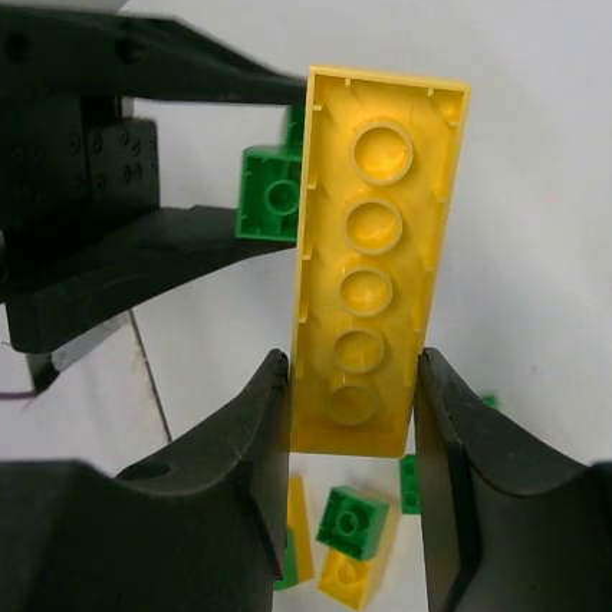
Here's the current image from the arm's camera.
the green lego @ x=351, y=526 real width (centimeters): 3.5
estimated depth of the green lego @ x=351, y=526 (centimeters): 32.1
